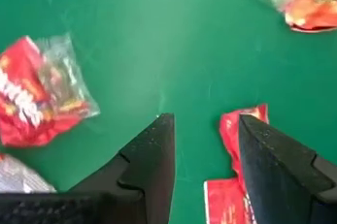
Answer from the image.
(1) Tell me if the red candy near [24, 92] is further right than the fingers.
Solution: no
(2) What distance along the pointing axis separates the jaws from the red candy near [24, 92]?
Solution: Close to 0.137 m.
